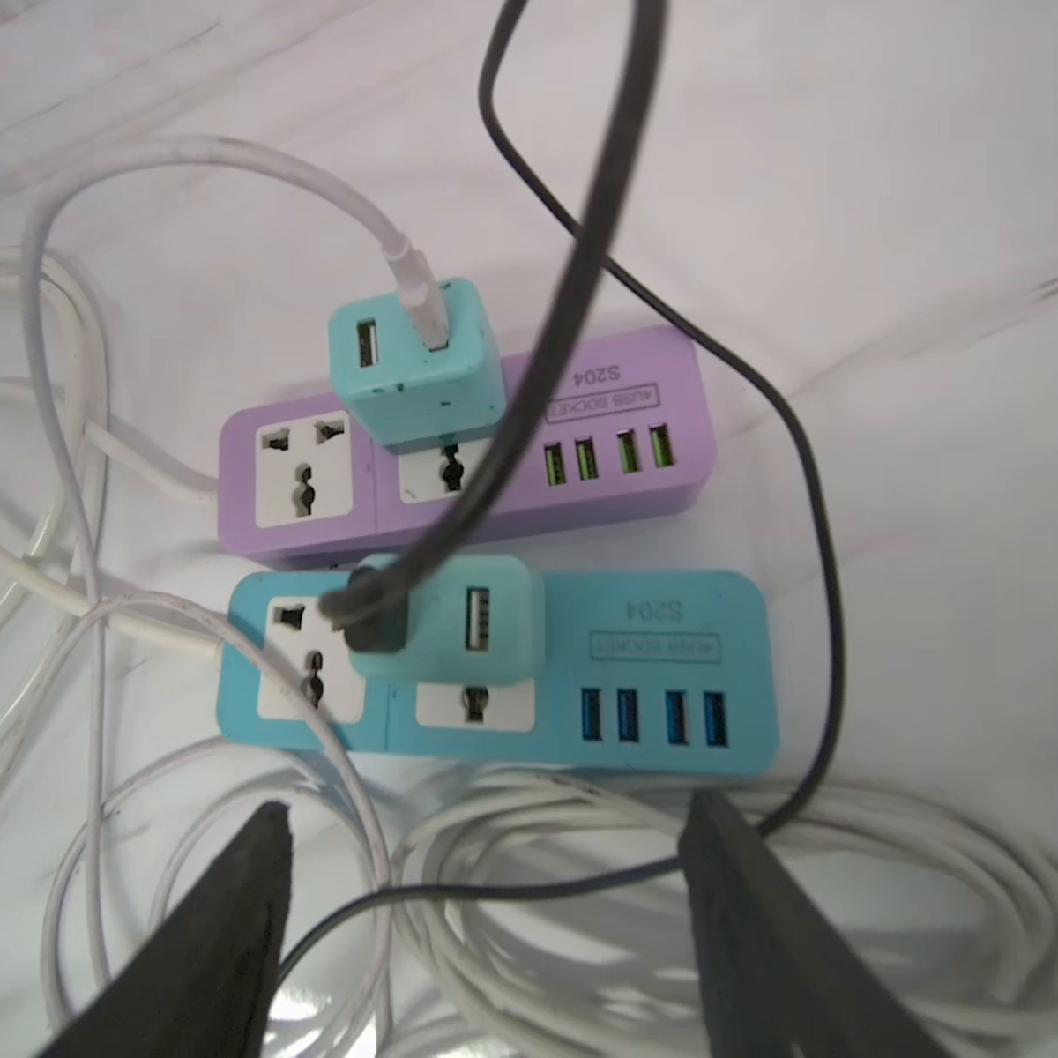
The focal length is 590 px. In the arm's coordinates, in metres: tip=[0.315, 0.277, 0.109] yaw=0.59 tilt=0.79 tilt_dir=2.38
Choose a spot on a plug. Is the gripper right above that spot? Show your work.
Plug: pixel (420, 394)
Where the gripper would land: (533, 783)
Error right in the picture ≈ -0.019 m
Error up in the picture ≈ 0.090 m
Picture right, in the arm's axes = (cos(yaw), sin(yaw)) = (cos(0.59), sin(0.59)) = (0.831, 0.556)
Picture up, in the arm's axes = (-sin(yaw), cos(yaw)) = (-0.556, 0.831)
Move = error right × picture right + error up × picture up = -0.019 × (0.831, 0.556) + 0.090 × (-0.556, 0.831) = (-0.066, 0.064) m
Goal = tip + move = (0.315, 0.277) + (-0.066, 0.064) = (0.249, 0.341) m
Length of the move = √((-0.066)² + 0.064²) = 0.092 m
Lined up (within 0.02 m)? 0.092 ≥ 0.02, so no
